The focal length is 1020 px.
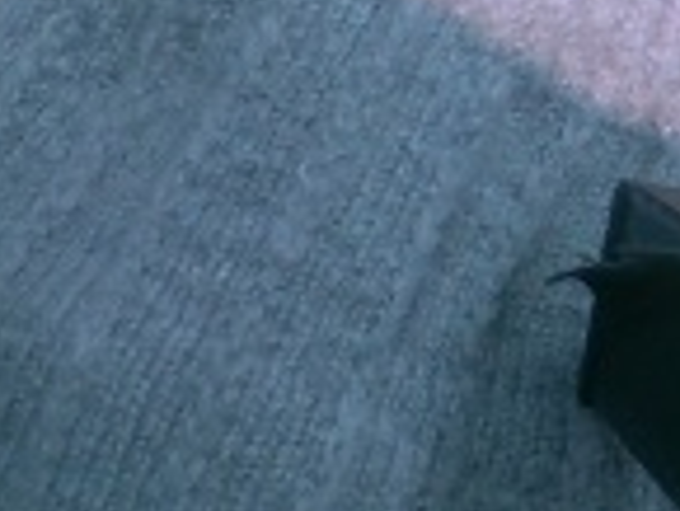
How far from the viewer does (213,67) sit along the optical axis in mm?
110

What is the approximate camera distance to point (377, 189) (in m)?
0.111

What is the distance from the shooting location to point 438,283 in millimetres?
110

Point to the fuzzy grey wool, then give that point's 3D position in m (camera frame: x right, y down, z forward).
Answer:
(208, 475), at (-0.013, 0.021, 0.098)

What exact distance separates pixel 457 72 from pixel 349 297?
28 millimetres

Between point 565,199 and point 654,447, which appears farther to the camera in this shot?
point 565,199

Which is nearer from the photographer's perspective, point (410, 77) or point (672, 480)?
point (672, 480)

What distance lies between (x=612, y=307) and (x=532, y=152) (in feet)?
0.072

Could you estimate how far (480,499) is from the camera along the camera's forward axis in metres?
0.106

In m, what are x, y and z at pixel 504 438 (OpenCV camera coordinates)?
(0.016, 0.019, 0.108)

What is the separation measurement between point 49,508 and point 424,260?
46mm

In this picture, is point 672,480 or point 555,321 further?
point 555,321

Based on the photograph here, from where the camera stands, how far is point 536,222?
0.114 m

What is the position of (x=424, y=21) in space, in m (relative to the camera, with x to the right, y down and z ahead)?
(0.009, -0.026, 0.115)

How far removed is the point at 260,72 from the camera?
0.111 metres

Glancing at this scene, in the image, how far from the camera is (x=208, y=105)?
4.32 inches

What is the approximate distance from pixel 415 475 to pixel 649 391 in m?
0.024

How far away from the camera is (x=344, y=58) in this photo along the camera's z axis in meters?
0.113
